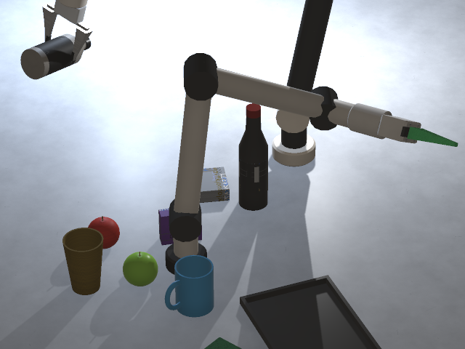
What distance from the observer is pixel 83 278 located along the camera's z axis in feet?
10.737

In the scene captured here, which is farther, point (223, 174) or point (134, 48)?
point (134, 48)

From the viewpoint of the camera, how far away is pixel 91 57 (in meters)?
4.044

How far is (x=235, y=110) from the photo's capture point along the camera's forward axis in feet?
12.628

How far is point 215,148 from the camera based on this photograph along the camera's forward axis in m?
3.720

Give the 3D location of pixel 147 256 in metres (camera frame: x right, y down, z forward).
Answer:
(-0.162, 0.157, 3.302)

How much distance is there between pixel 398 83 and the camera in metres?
3.938

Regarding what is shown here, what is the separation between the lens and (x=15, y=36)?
4129mm

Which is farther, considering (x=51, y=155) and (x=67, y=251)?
(x=51, y=155)

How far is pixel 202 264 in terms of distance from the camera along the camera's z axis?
3.256 meters

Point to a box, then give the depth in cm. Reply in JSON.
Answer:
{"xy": [214, 185], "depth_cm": 355.3}

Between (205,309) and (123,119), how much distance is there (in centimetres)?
71.5

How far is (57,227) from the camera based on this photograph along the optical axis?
11.426 ft

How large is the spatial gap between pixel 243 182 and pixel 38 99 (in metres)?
0.633

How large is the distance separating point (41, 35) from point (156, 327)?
3.761 feet

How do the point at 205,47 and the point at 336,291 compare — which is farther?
the point at 205,47

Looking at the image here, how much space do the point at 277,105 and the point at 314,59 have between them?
11.45 inches

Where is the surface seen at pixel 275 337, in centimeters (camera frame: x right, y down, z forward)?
(7.9, 30.2, 318.8)
